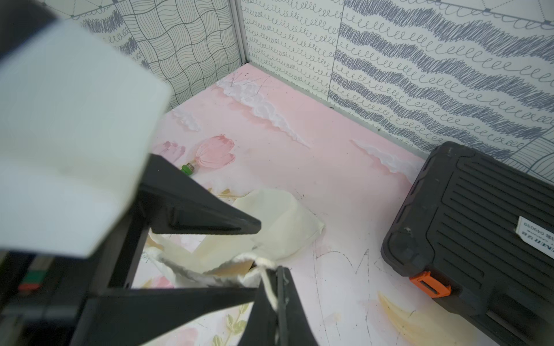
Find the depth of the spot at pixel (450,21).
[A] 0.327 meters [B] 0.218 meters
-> A
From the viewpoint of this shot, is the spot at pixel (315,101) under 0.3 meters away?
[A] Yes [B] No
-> B
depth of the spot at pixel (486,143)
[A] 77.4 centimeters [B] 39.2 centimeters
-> B
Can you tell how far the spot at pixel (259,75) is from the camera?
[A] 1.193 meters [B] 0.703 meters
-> B
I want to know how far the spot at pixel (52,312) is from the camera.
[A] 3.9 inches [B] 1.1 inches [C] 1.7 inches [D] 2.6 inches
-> D
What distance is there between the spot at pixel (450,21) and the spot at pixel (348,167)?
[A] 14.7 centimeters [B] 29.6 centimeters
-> B
